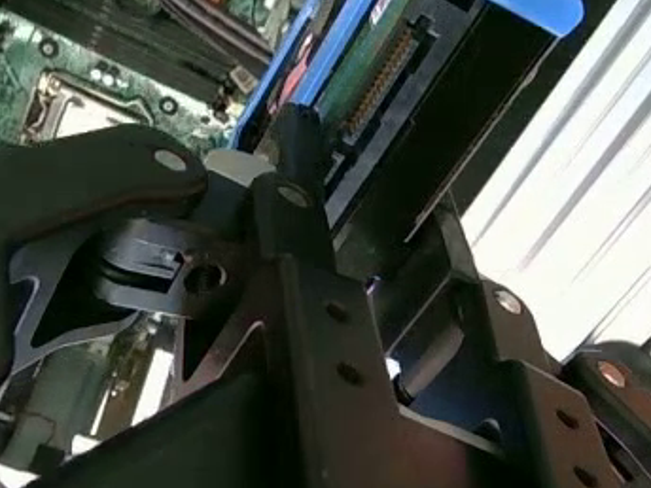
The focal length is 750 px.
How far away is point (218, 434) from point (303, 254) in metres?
0.034

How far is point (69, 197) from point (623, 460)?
0.086 meters

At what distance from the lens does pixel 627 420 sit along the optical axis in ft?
0.365

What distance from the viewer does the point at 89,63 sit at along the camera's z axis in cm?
42.3

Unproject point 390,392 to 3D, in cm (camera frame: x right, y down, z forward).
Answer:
(0.7, 1.7, 8.5)

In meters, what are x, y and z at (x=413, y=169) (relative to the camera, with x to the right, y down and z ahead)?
(0.016, -0.014, 0.137)

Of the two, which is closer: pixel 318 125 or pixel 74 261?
pixel 74 261

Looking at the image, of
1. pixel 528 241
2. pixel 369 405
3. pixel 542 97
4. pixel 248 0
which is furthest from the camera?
pixel 528 241

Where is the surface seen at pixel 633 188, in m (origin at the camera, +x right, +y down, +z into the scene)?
(0.195, -0.036, 0.480)

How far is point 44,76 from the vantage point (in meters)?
0.423

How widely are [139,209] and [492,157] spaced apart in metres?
0.202

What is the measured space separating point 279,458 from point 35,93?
0.406 m

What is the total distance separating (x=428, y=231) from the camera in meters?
0.143

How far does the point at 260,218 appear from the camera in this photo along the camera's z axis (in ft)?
0.357

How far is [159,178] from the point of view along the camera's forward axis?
0.106m

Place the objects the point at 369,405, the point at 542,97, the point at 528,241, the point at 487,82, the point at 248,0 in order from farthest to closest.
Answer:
1. the point at 528,241
2. the point at 248,0
3. the point at 542,97
4. the point at 487,82
5. the point at 369,405

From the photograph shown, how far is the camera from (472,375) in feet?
0.373

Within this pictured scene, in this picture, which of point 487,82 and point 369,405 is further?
point 487,82

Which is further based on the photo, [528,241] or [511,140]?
[528,241]

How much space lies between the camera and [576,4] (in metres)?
0.119

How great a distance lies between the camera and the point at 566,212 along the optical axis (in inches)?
19.30

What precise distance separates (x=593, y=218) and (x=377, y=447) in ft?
1.478

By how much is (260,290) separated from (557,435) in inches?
1.61
